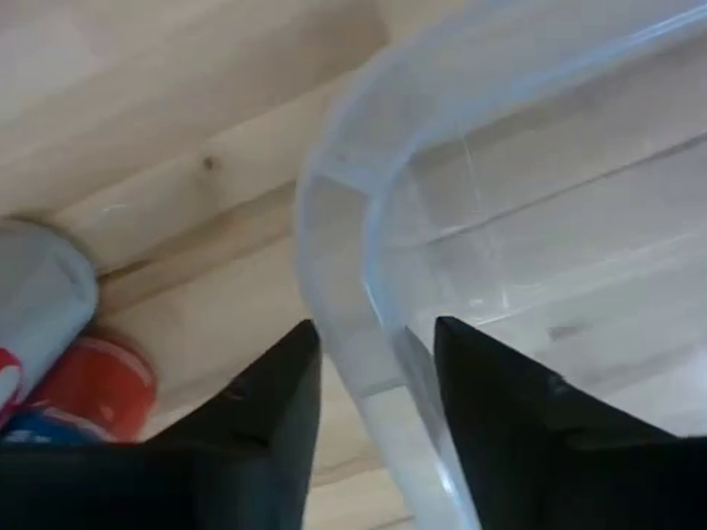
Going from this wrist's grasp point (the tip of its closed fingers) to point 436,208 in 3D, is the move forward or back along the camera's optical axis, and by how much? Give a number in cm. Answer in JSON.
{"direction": "forward", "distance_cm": 11.8}

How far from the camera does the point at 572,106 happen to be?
206mm

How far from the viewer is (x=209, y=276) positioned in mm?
242

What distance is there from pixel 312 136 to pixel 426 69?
0.179 ft

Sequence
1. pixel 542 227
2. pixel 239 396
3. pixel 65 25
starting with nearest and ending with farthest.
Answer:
pixel 239 396
pixel 65 25
pixel 542 227

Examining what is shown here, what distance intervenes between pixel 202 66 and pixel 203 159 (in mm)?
39

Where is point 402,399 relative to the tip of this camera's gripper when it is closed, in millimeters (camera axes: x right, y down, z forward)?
(20, 60, 169)

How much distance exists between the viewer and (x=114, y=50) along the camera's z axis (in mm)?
190

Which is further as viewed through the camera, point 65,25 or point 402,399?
point 402,399

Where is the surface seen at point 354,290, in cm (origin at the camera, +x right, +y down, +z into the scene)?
(0.0, 1.3, 24.2)

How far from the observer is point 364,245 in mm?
230

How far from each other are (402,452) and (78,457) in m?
0.29

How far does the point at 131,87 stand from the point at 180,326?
122 millimetres

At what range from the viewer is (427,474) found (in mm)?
314

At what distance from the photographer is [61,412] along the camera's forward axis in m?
0.20

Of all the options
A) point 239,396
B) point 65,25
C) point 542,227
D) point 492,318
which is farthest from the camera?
point 492,318

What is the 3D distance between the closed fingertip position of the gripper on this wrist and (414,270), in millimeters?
134

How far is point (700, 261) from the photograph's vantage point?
9.63 inches

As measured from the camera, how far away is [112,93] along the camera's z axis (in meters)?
0.20

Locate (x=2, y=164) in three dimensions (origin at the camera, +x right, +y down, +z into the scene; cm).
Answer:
(-15.9, -4.6, 21.1)

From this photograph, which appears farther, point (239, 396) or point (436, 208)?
point (436, 208)

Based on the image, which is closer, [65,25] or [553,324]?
[65,25]

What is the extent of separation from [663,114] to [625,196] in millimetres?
38

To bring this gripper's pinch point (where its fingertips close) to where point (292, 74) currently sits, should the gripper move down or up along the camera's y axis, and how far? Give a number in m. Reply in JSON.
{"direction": "up", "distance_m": 0.097}

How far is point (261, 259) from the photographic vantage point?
0.781ft

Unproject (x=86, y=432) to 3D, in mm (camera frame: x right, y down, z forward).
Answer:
(-117, 73, 206)

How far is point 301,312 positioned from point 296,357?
169 mm
